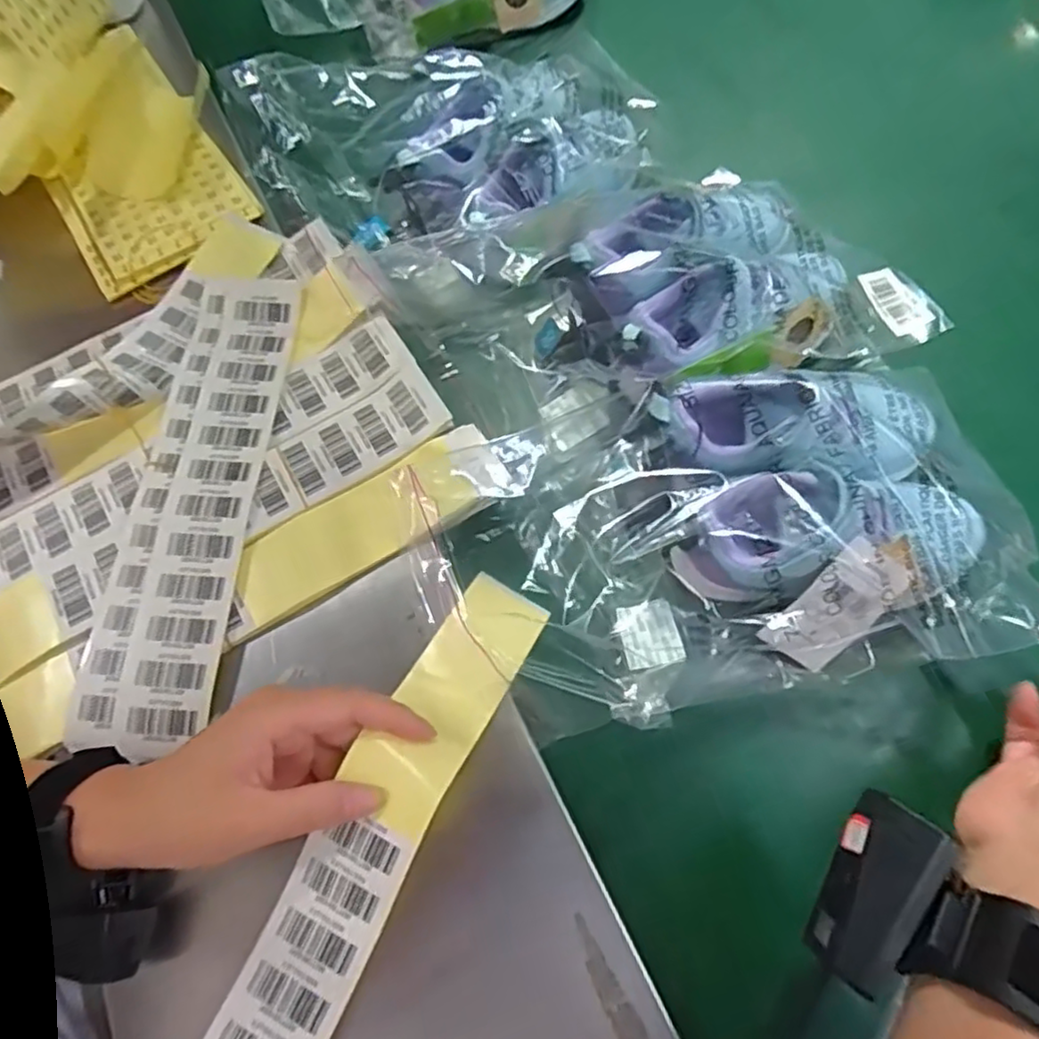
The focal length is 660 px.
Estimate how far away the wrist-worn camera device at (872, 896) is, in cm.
26.5
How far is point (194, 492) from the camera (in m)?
0.42
